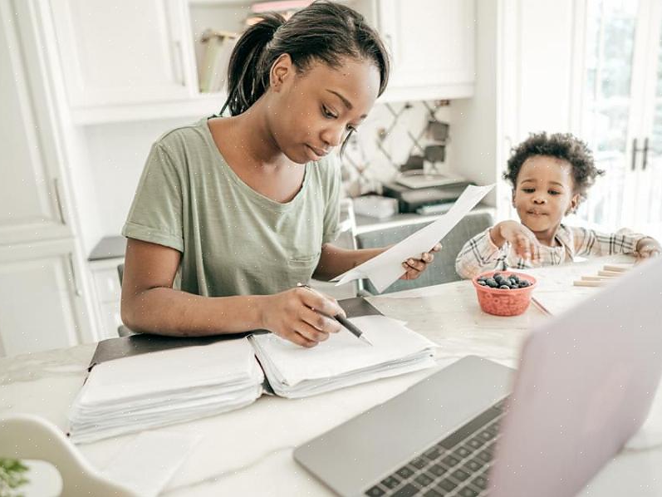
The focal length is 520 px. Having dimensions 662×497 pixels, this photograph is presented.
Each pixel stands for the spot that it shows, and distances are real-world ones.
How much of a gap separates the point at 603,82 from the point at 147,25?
93.2 inches

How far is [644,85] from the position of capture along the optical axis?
293 cm

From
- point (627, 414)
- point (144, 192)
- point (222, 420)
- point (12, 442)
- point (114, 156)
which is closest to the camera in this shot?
point (12, 442)

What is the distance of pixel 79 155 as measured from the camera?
228 centimetres

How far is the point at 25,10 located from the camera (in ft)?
6.15

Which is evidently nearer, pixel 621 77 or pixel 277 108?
pixel 277 108

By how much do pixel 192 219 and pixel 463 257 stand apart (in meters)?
0.74

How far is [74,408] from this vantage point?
2.24ft

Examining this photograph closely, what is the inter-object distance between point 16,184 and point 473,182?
2.16 meters

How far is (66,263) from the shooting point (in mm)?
2132

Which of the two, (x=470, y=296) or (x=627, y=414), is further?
(x=470, y=296)

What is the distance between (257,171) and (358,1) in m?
1.80

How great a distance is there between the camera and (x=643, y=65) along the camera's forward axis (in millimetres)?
2907

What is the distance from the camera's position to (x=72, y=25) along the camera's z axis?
81.3 inches

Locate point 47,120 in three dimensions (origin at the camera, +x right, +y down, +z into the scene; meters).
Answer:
(-1.09, -0.49, 1.98)

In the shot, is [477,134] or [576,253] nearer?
[576,253]

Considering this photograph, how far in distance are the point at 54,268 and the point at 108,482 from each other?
1911 mm

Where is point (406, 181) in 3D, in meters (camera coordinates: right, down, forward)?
(0.40, -0.36, 2.80)

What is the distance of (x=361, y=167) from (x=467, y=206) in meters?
2.00

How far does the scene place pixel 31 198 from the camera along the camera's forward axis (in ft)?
6.69

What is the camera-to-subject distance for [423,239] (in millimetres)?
955

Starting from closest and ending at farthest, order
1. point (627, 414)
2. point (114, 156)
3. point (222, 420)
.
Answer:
point (627, 414), point (222, 420), point (114, 156)

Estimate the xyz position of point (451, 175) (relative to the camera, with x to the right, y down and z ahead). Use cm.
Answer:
(67, -41, 291)
